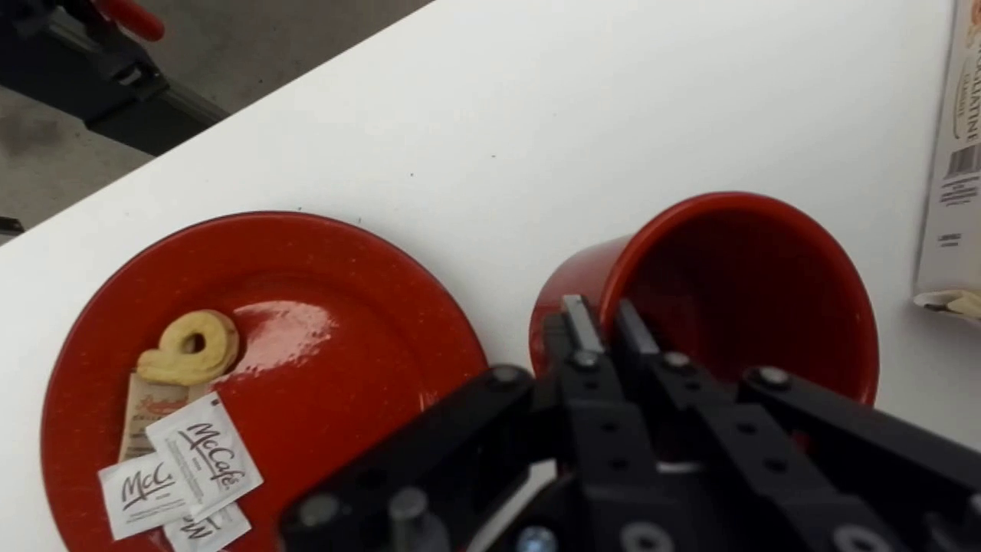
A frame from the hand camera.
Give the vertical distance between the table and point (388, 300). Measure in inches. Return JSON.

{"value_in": 0.7}

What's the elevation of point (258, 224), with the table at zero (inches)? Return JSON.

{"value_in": 0.9}

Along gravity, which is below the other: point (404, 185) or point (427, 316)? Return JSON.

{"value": "point (404, 185)"}

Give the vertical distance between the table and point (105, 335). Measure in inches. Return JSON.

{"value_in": 0.7}

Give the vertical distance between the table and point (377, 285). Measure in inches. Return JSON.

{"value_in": 0.7}

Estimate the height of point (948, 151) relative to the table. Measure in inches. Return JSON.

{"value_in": 0.8}

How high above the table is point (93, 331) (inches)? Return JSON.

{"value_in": 0.8}

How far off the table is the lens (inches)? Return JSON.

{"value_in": 13.7}

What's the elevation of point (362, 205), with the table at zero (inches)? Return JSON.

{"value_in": 0.0}

